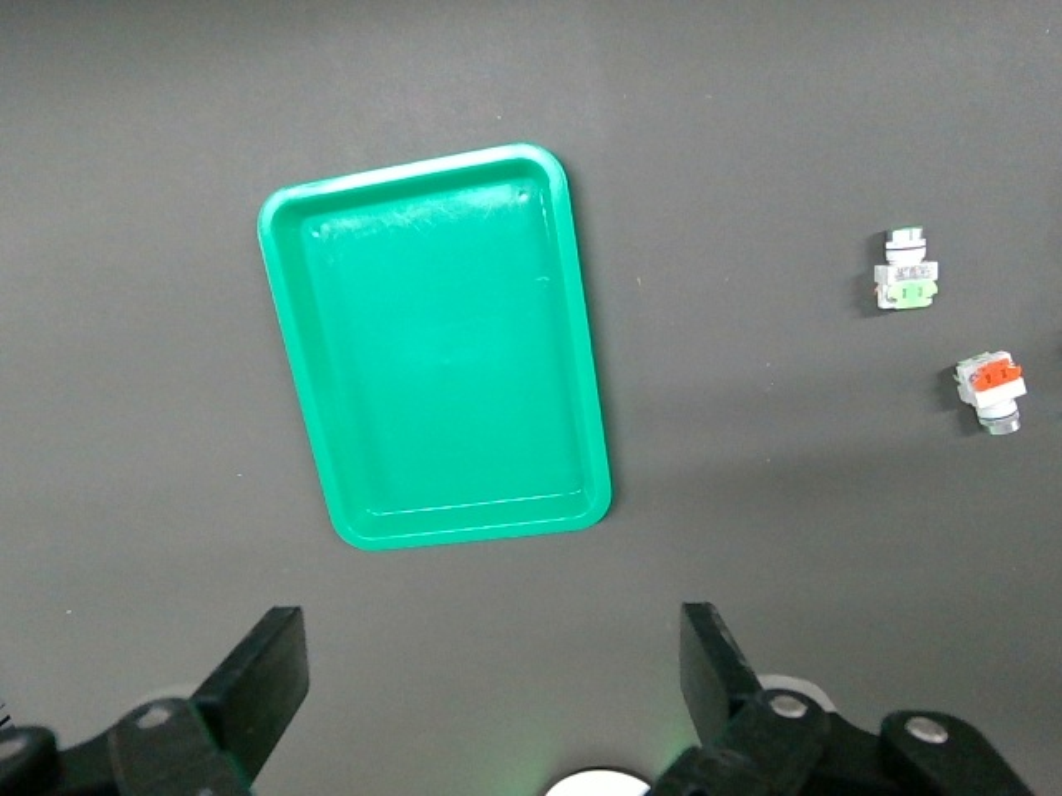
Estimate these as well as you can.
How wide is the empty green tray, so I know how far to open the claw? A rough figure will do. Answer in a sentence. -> The empty green tray measures 27 centimeters across.
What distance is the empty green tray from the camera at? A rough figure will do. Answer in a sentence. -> In camera coordinates, the empty green tray has a depth of 58 centimeters.
